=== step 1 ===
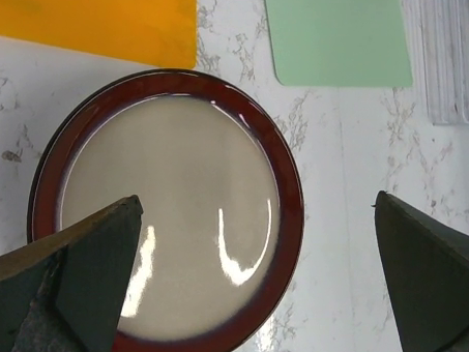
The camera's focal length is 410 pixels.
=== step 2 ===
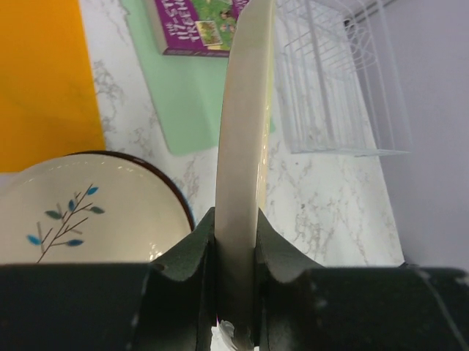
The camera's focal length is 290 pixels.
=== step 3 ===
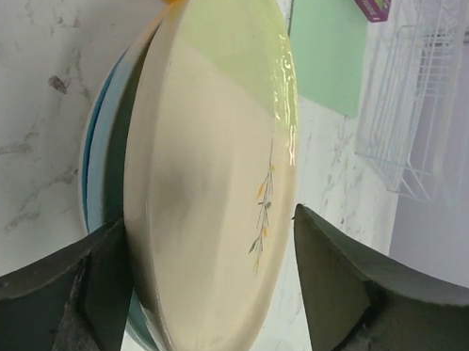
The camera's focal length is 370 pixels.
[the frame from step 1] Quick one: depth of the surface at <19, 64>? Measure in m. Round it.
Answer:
0.26 meters
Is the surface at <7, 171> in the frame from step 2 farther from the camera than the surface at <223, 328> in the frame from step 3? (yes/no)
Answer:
Yes
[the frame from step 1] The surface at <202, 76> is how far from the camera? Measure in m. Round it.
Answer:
0.30 meters
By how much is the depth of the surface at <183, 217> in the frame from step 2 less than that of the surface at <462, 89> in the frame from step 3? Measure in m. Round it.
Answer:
0.51 meters
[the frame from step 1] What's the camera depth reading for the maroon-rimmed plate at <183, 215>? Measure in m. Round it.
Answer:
0.31 meters
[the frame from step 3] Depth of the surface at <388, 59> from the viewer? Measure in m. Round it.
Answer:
0.63 meters
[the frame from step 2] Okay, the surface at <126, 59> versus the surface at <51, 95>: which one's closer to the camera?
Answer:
The surface at <51, 95>
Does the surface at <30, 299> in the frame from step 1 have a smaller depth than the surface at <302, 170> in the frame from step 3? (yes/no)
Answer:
Yes
